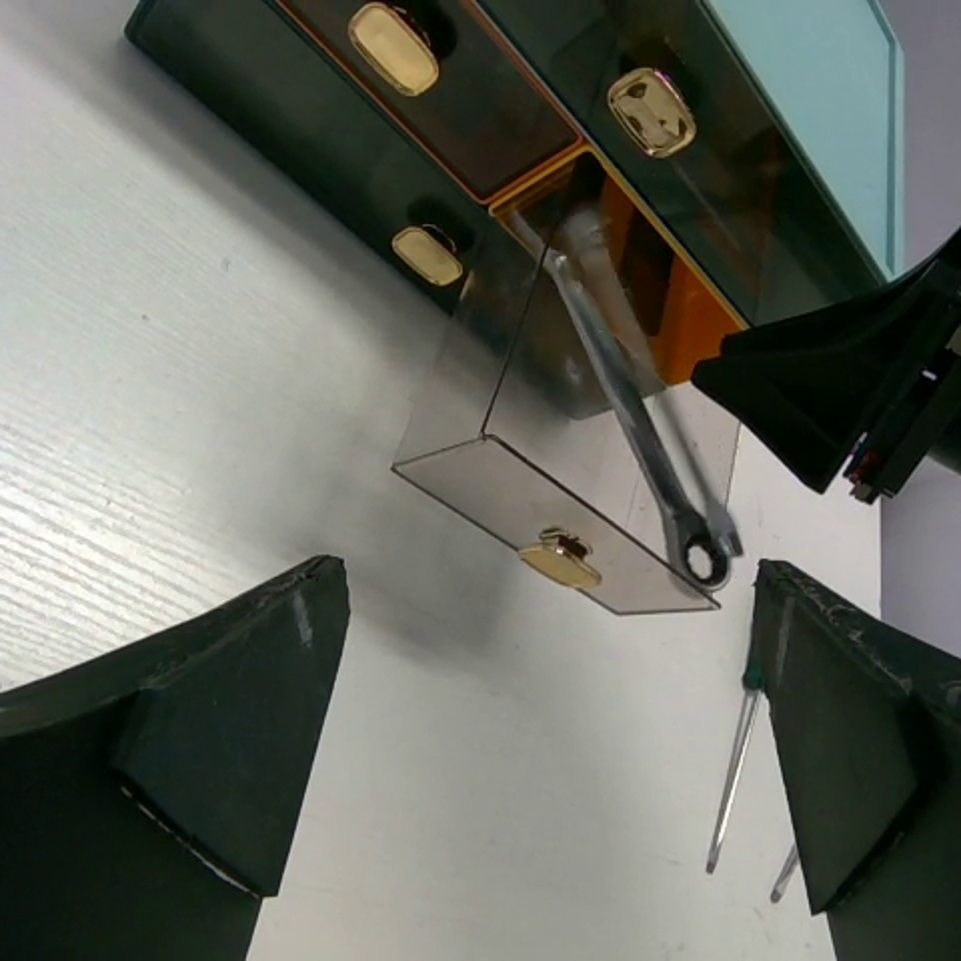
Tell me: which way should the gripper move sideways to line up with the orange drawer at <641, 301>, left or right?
right
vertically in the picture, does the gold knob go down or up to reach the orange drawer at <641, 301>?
up
